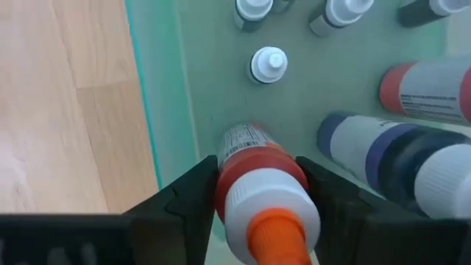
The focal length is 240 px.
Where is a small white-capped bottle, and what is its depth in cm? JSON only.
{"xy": [337, 13], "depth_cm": 11.5}
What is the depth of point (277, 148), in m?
0.096
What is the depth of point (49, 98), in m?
0.153
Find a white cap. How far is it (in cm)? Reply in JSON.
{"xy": [268, 63], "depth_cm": 11.2}
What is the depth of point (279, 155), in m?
0.083
